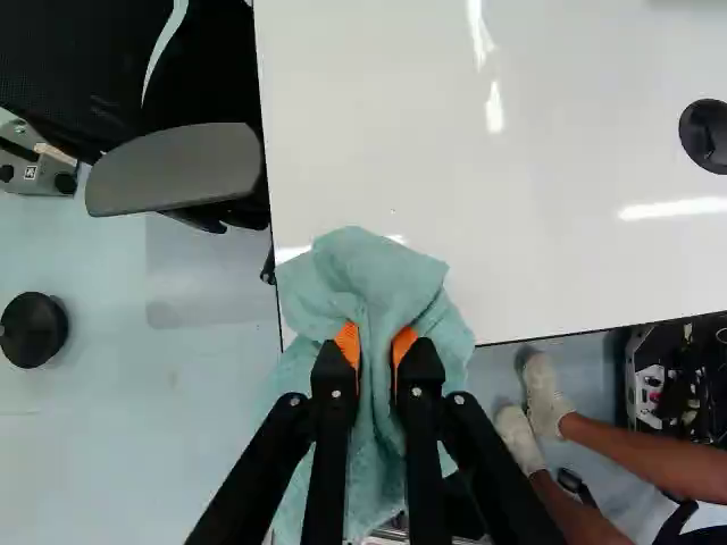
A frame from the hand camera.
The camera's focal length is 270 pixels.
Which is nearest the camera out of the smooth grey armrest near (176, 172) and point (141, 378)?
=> smooth grey armrest near (176, 172)
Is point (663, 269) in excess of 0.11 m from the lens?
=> Yes.
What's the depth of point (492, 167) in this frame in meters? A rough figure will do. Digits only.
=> 0.29
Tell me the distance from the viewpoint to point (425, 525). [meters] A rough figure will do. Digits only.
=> 0.08
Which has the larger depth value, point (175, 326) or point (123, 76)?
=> point (175, 326)
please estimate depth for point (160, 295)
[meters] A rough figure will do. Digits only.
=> 1.13
